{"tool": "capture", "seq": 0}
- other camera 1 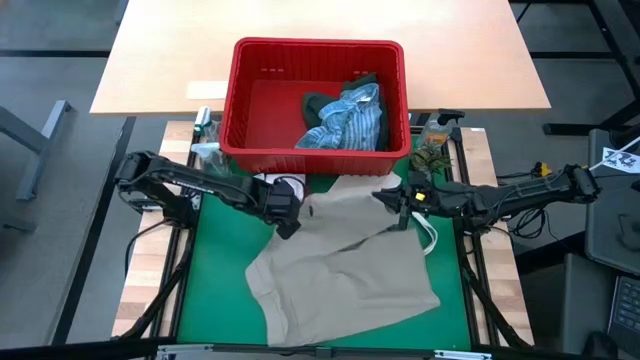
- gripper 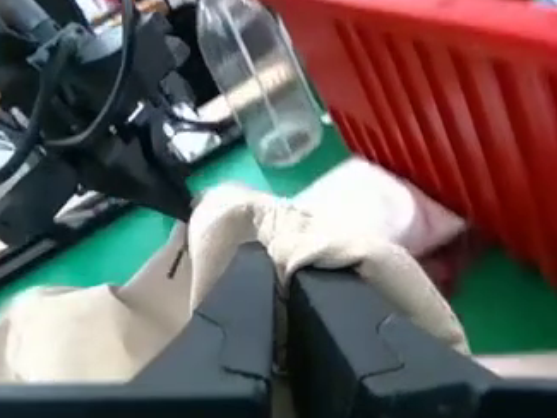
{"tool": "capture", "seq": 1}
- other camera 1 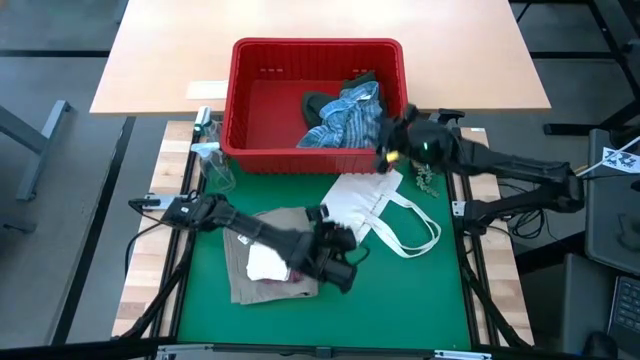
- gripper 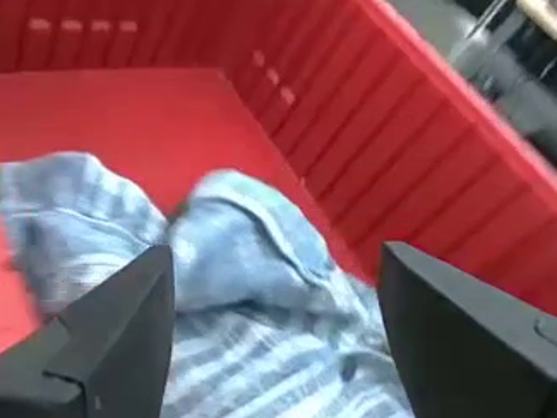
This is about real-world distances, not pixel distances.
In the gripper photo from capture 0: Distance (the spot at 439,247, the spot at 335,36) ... 17.0 centimetres.
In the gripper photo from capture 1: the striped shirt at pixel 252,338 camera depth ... 30.3 centimetres.
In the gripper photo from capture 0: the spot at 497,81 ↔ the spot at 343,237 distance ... 21.2 centimetres.
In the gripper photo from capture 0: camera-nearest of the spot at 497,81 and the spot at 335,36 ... The spot at 497,81.
